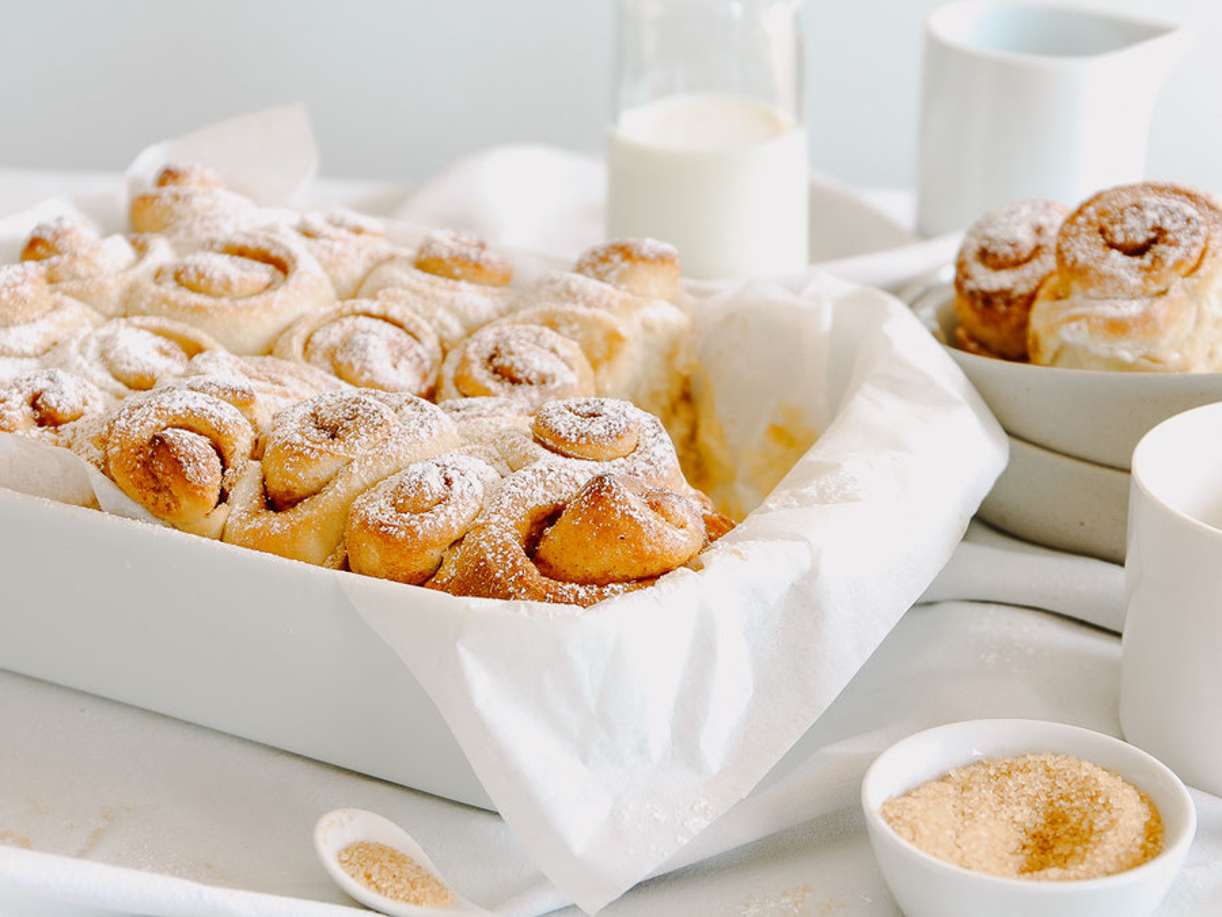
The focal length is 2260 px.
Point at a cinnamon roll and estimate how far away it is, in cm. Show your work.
Location: (572, 538)
Edge pixels: (447, 557), (699, 519)
Apparent size = √((699 − 447)² + (557 − 519)²) = 255 px
Actual size ≈ 7.3 cm
Distance from the camera = focal length × actual size / apparent size = 2260 × 7.3 / 255 = 64.7 cm
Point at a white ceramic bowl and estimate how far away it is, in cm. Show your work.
Location: (1061, 501)
Edge pixels: (997, 481), (1124, 523)
Apparent size = √((1124 − 997)² + (523 − 481)²) = 134 px
Actual size ≈ 4.6 cm
Distance from the camera = focal length × actual size / apparent size = 2260 × 4.6 / 134 = 77.6 cm
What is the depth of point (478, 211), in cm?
102.2
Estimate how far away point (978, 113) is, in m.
0.965
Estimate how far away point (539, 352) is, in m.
0.769
